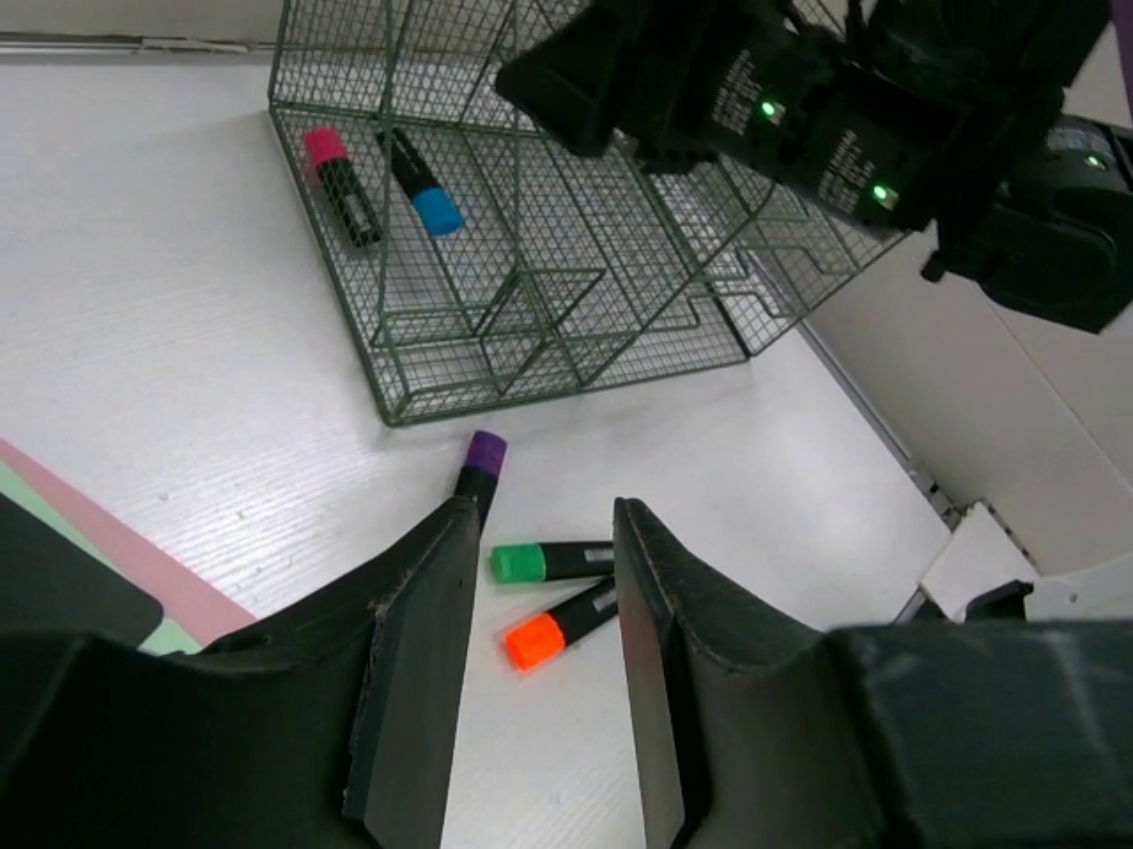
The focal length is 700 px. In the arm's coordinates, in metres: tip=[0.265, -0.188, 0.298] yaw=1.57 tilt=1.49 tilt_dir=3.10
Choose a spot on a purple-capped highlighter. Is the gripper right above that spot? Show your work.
Purple-capped highlighter: at (482, 467)
Spot straight below the gripper: (310, 739)
Gap right in the image ~ 0.076 m
Gap up in the image ~ 0.176 m
Image right, in the arm's axes = (cos(yaw), sin(yaw)) = (cos(1.57), sin(1.57)) = (0.001, 1.000)
Image up, in the arm's axes = (-sin(yaw), cos(yaw)) = (-1.000, 0.001)
Move = gap right * image right + gap up * image up = 0.076 * (0.001, 1.000) + 0.176 * (-1.000, 0.001) = (-0.176, 0.076) m
Target = tip + move = (0.265, -0.188) + (-0.176, 0.076) = (0.089, -0.112) m
Distance to move = sqrt((-0.176)**2 + 0.076**2) = 0.192 m
Lined up (within 0.02 m)? 0.192 >= 0.02, so no
